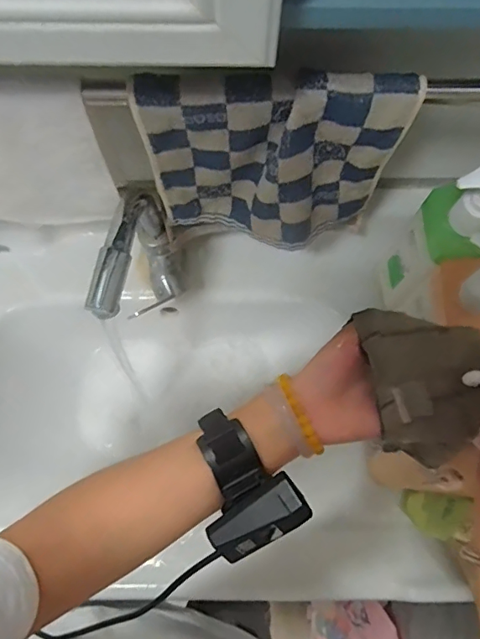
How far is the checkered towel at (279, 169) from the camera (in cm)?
44.0
